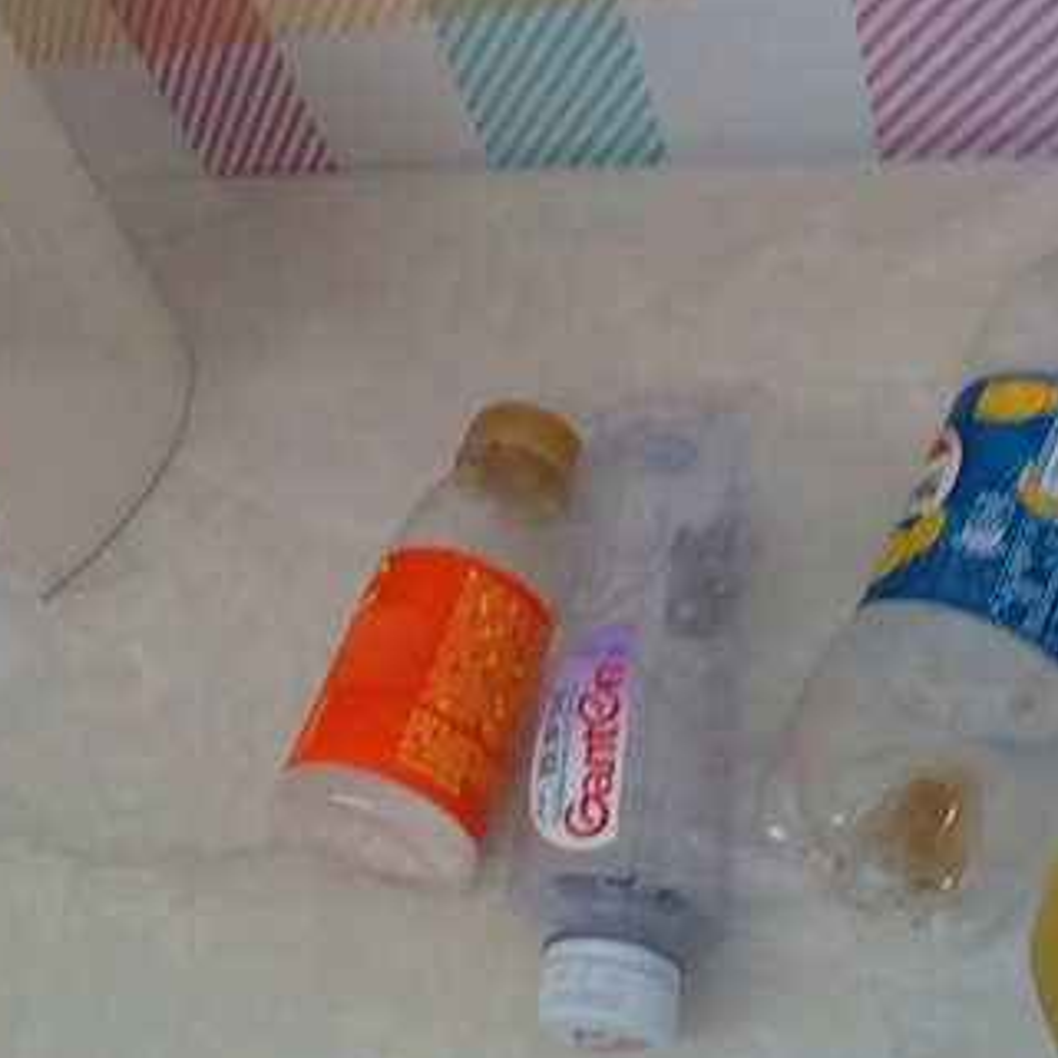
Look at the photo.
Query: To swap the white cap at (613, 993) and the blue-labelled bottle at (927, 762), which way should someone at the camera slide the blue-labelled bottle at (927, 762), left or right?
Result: left
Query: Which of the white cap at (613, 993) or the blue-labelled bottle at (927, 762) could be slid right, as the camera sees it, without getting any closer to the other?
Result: the blue-labelled bottle
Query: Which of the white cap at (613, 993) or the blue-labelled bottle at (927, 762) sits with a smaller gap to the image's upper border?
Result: the blue-labelled bottle
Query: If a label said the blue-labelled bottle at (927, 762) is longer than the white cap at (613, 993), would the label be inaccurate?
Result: no
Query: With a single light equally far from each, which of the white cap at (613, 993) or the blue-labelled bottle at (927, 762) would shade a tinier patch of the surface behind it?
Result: the white cap
